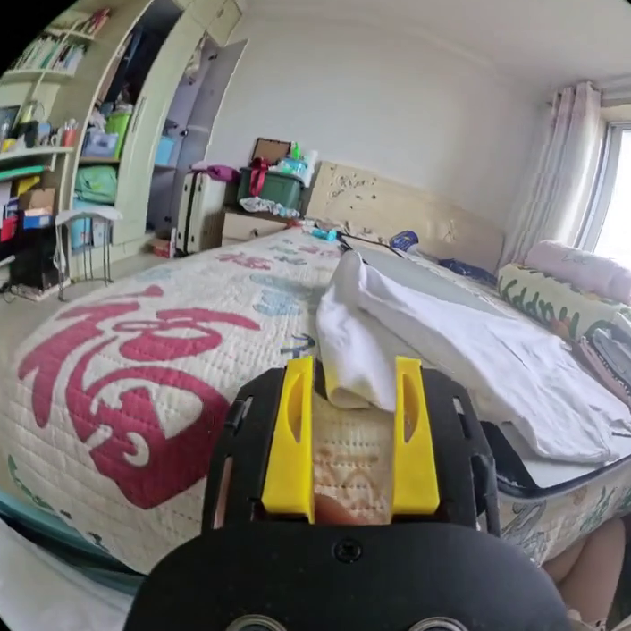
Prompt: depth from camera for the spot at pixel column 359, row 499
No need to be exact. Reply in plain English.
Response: Depth: 0.2 metres.

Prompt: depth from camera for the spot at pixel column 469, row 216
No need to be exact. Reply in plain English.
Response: Depth: 2.9 metres.

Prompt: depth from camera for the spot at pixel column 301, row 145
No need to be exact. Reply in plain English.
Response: Depth: 2.8 metres.

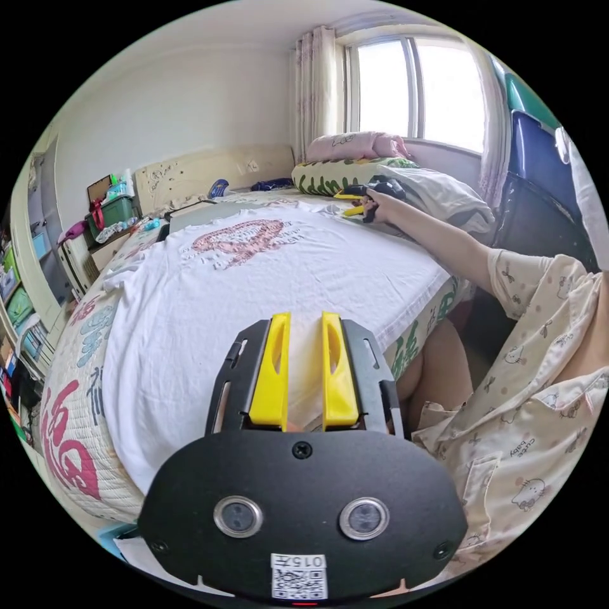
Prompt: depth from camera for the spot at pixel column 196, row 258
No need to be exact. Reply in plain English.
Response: Depth: 0.4 metres.

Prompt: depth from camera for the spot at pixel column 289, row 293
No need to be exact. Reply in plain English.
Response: Depth: 0.3 metres.

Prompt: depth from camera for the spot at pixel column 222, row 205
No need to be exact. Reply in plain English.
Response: Depth: 1.4 metres.

